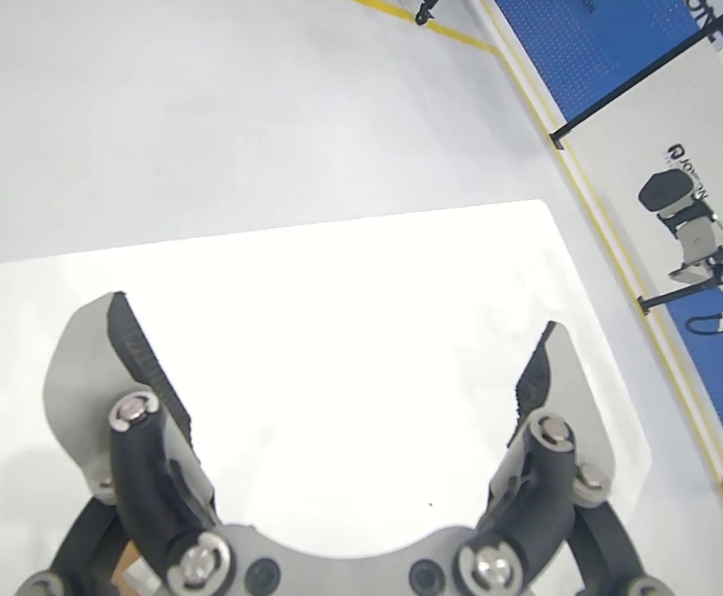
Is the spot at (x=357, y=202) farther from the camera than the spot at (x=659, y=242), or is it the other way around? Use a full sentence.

Between the spot at (x=357, y=202) and the spot at (x=659, y=242), the object deeper in the scene is the spot at (x=659, y=242).

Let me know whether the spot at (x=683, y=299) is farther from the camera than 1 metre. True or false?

true

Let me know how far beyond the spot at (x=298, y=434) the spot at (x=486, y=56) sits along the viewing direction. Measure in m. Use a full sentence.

Taking the spot at (x=298, y=434) as the reference, the spot at (x=486, y=56) is farther away by 2.53 metres.

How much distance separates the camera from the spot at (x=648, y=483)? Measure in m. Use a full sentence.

The estimated depth of the spot at (x=648, y=483) from the camera is 2.03 metres.

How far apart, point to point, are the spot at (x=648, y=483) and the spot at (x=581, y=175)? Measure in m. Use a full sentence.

The Euclidean distance from the spot at (x=648, y=483) to the spot at (x=581, y=175) measures 2.18 metres.

